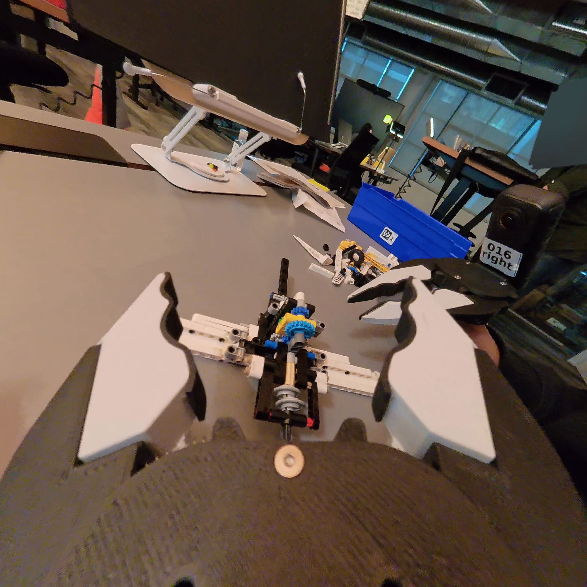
Nearer to camera: the point at (105, 415), or the point at (510, 552)?
A) the point at (105, 415) B) the point at (510, 552)
Answer: B) the point at (510, 552)
Nearer to camera: the point at (118, 415), or the point at (516, 354)?
A) the point at (118, 415) B) the point at (516, 354)
Answer: A) the point at (118, 415)
Nearer to camera: the point at (255, 559), or the point at (22, 387)?
A) the point at (255, 559) B) the point at (22, 387)
Answer: A) the point at (255, 559)
